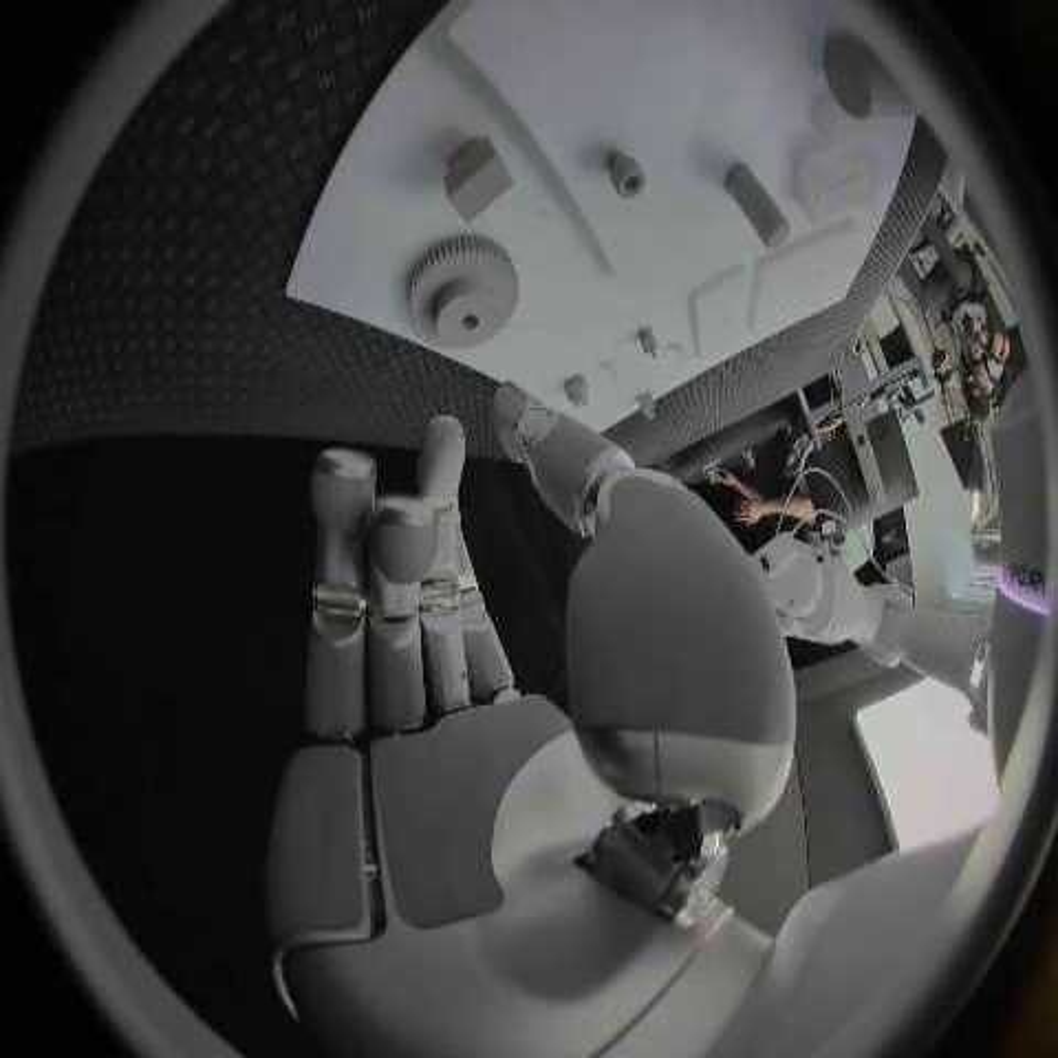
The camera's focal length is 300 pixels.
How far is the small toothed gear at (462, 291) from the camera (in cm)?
13.2
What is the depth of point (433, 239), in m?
0.112
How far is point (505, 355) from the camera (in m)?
0.212
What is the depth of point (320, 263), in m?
0.098
